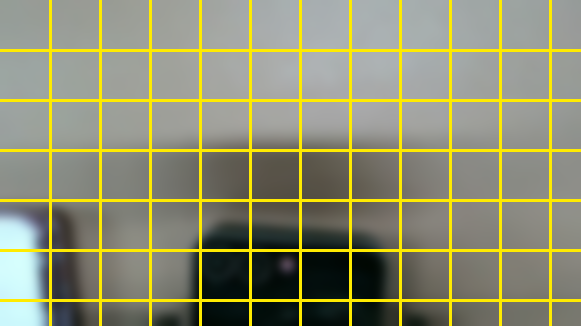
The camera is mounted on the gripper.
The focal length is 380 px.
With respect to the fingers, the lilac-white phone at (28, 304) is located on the left.
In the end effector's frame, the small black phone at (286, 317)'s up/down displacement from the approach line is 14 millimeters up.
